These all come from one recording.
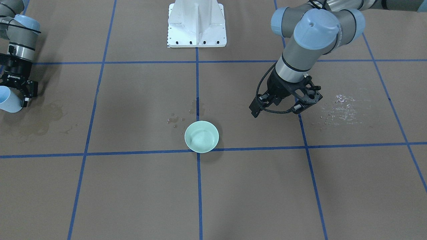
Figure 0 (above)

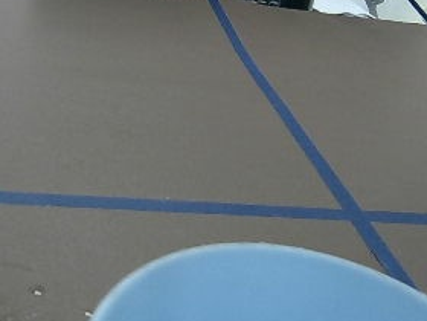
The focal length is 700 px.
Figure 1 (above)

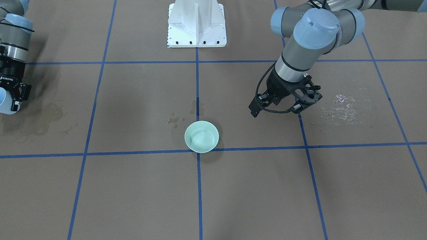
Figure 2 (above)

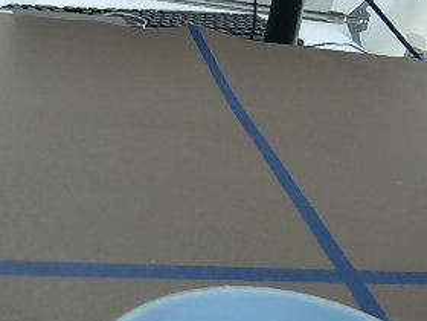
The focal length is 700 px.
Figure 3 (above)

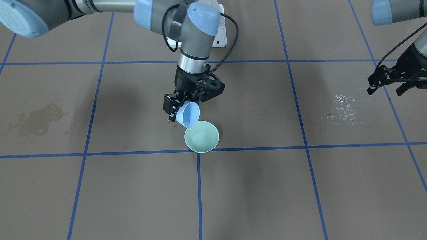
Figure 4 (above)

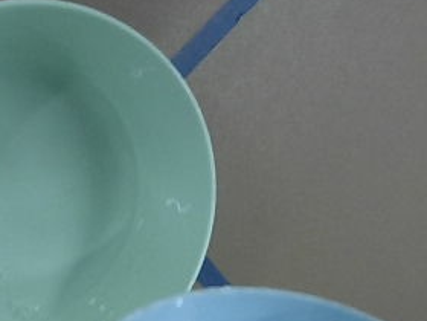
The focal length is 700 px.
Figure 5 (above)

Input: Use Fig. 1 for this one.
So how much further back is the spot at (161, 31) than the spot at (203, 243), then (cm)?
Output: 26.6 centimetres
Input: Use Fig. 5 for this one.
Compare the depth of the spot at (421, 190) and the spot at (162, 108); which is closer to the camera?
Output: the spot at (162, 108)
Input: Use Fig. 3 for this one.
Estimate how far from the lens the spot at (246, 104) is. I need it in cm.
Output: 52.2 centimetres
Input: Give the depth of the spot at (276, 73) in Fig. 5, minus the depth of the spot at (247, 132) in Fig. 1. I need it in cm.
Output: -10.7 centimetres
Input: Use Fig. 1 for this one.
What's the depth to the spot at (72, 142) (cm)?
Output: 36.3 centimetres
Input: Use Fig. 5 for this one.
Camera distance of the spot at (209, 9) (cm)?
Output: 28.9 centimetres
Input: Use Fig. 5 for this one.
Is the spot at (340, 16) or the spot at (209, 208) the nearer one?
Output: the spot at (209, 208)
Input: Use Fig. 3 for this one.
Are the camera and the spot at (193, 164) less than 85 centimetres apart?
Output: yep
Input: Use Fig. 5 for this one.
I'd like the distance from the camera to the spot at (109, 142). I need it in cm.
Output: 26.0 centimetres
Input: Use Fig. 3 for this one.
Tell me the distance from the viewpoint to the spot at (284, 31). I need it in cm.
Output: 75.9 centimetres
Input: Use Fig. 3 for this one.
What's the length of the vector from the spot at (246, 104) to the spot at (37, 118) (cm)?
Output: 16.2 centimetres
